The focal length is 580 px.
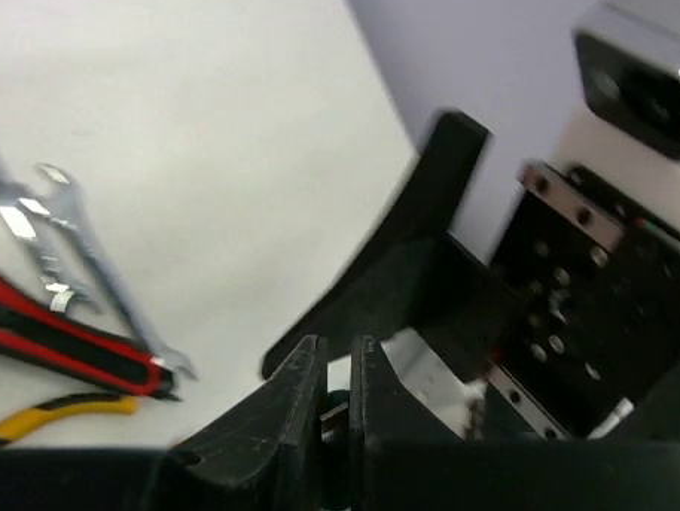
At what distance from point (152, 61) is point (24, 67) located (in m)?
0.10

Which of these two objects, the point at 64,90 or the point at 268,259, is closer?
the point at 64,90

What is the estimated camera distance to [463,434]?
1.595 feet

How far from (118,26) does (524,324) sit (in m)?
0.38

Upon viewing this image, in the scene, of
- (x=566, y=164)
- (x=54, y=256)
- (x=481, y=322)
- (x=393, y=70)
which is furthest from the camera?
(x=393, y=70)

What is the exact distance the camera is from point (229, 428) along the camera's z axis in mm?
86

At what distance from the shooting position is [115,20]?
0.45m

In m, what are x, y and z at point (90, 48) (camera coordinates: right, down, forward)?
(-0.177, -0.146, 0.423)

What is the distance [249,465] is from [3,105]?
0.38 m

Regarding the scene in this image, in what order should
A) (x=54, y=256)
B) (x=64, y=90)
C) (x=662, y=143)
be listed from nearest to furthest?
(x=662, y=143), (x=54, y=256), (x=64, y=90)

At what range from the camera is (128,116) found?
0.43 meters

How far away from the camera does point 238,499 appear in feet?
0.16

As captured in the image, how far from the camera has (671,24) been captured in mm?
155

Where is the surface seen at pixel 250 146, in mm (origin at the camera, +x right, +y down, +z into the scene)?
(-77, -94, 514)

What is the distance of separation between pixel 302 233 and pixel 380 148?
18.6 centimetres

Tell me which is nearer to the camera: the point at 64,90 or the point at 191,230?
the point at 64,90

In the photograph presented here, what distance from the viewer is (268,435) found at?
83 millimetres

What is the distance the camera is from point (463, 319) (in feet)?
0.78

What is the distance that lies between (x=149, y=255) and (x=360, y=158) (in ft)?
0.95

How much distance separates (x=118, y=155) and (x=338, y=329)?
265 mm

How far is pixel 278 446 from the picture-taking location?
3.11 inches

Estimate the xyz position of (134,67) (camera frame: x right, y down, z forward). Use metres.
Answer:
(-0.154, -0.140, 0.447)

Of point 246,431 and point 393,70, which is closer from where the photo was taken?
point 246,431
